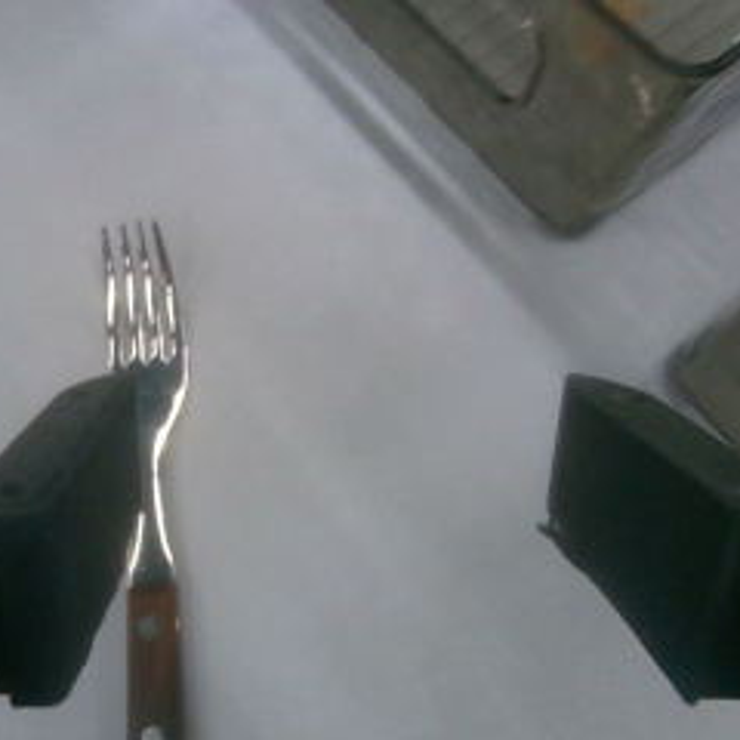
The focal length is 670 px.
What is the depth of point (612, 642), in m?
0.181
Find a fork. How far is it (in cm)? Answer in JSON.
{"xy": [143, 331], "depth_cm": 21.2}
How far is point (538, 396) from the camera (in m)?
0.201
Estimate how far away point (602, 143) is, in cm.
17.0
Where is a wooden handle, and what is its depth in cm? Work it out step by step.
Pixel: (152, 599)
Edge pixels: (131, 662), (180, 661)
Apparent span = √((180 - 131)² + (662 - 661)²) = 49 px
Physical span ≈ 1.3 cm
Distance = focal length × physical span / apparent span = 670 × 1.3 / 49 = 17.8 cm
